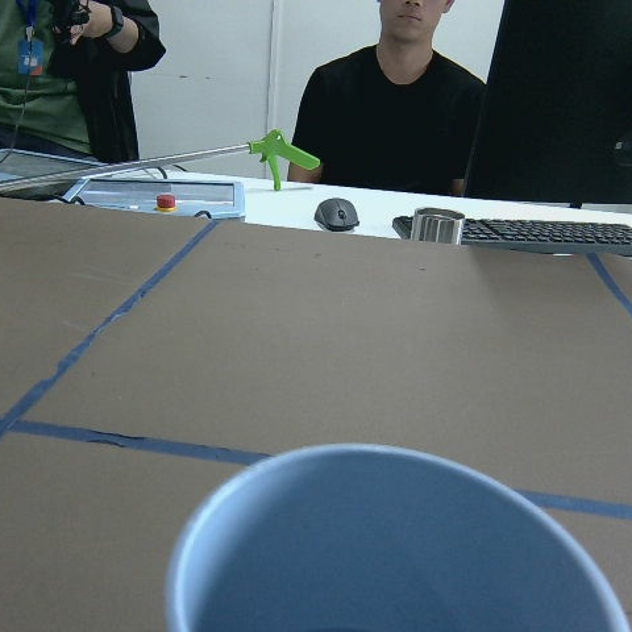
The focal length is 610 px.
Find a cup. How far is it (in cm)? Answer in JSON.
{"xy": [350, 536], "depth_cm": 14.5}
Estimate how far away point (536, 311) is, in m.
0.500
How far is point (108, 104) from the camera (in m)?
1.658
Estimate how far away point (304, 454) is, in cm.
13.6
